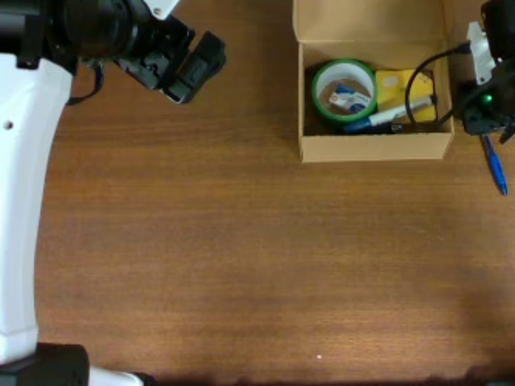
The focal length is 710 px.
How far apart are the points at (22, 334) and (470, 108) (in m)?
0.57
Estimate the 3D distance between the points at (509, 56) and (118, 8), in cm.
38.6
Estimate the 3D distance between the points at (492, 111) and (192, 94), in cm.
37.0
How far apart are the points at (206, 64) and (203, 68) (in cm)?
0.5
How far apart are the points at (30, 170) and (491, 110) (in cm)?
53.9
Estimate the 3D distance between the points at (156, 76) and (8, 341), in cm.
25.7
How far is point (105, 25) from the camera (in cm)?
52.8
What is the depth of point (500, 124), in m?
0.85
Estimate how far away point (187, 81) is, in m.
0.61
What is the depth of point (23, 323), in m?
0.42
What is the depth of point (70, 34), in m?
0.44
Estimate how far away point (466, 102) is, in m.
0.85
